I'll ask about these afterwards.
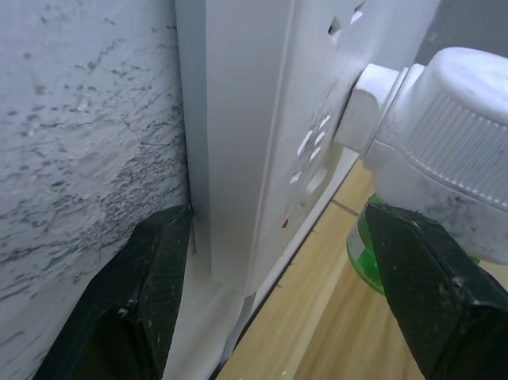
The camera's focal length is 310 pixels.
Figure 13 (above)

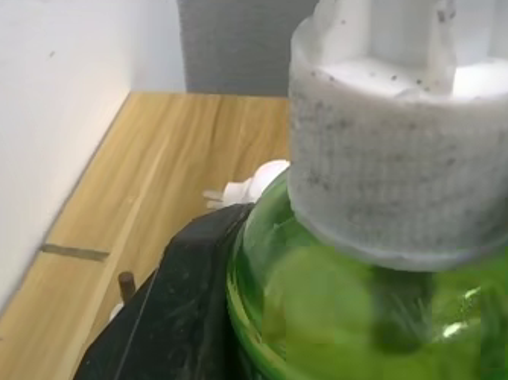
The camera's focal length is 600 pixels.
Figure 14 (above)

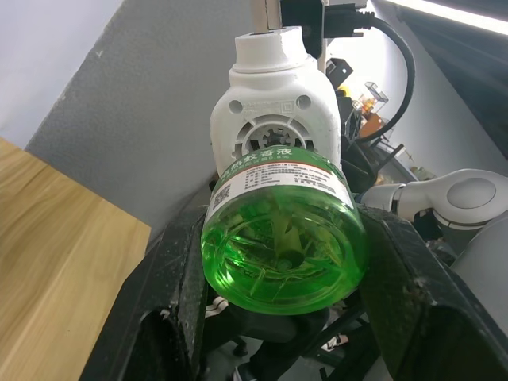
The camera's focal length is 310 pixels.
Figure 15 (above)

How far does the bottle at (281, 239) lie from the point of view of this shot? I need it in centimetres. 8.0
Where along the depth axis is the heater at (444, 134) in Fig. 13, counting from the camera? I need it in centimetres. 8.2
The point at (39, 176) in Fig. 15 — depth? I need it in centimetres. 48.8
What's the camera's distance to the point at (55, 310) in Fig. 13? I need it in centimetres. 7.4
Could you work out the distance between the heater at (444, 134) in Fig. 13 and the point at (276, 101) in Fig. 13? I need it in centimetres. 4.9
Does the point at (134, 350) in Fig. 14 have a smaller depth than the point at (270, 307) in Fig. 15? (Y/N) Y.
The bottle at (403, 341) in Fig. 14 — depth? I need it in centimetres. 5.8
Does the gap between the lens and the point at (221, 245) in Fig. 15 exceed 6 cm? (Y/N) Y.
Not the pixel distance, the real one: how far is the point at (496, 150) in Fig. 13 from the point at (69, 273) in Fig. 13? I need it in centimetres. 10.7
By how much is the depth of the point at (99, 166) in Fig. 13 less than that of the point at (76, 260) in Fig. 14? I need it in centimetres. 34.1
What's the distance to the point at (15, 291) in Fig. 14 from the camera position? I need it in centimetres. 39.4
